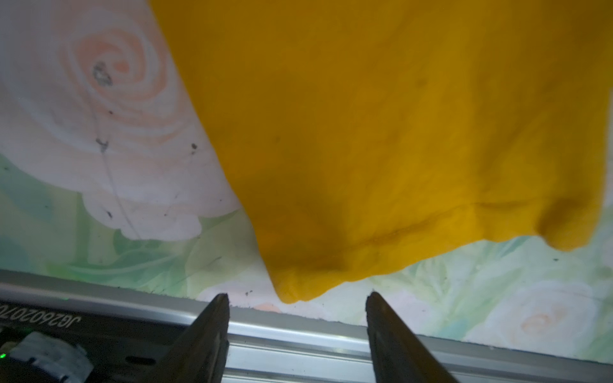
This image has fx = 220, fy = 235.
To aim at the yellow t-shirt seen at (403, 124), must I shift up or down in what my camera sees? up
Relative to the hand, does the yellow t-shirt seen at (403, 124) fall on the left or right? right
How far forward of the tool tip is the yellow t-shirt seen at (403, 124), along the tool axis? about 2.9 cm
